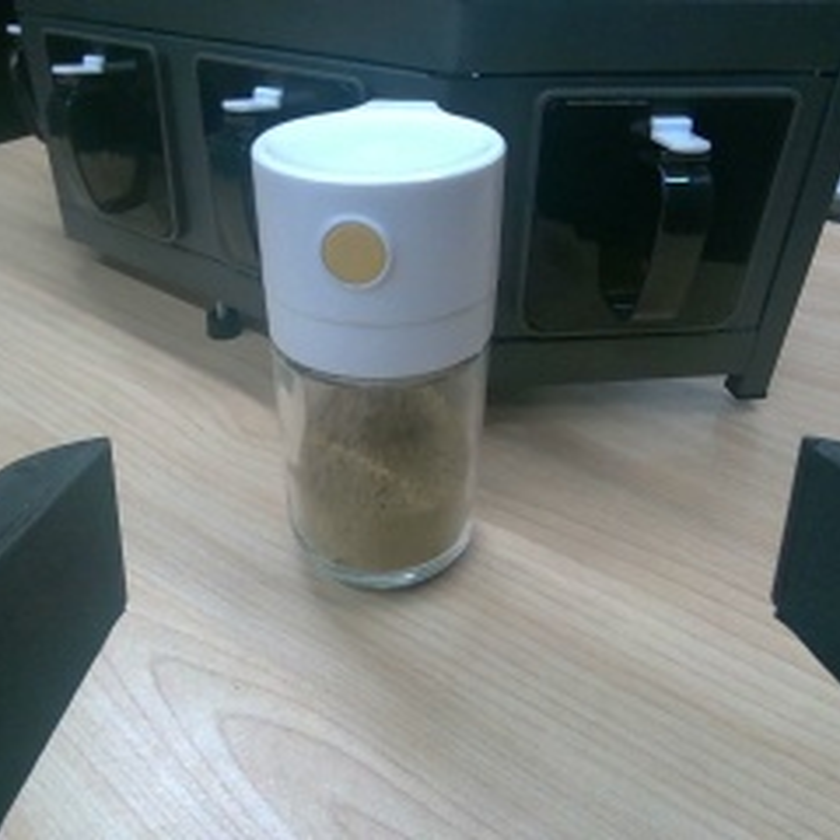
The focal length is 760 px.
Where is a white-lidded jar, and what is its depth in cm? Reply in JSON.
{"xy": [376, 176], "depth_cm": 13.8}
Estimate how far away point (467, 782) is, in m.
0.172
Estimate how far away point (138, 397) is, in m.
0.311
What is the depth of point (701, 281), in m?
0.236
